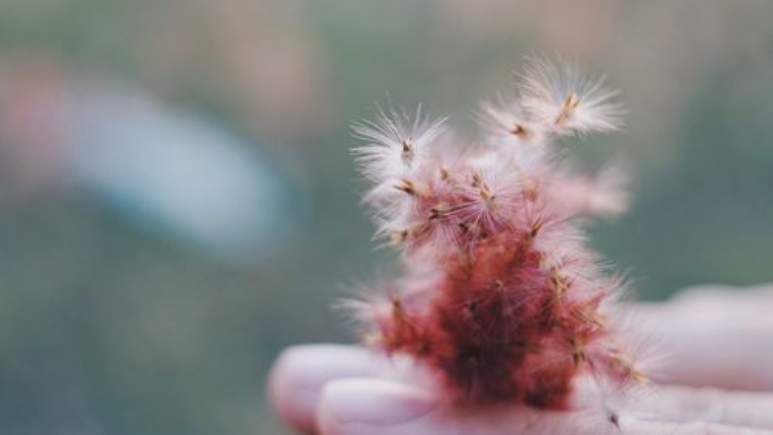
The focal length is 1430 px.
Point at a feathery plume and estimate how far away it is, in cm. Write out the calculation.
Position in the image: (498, 245)
Edges: (483, 106), (523, 403)
Span in the image = √((523 − 483)² + (403 − 106)²) = 300 px
True span ≈ 4.8 cm
Depth = focal length × true span ÷ span in the image = 1430 × 4.8 ÷ 300 = 22.9 cm
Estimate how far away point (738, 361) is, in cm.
30.3
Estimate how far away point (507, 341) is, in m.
0.232
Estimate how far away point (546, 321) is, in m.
0.228
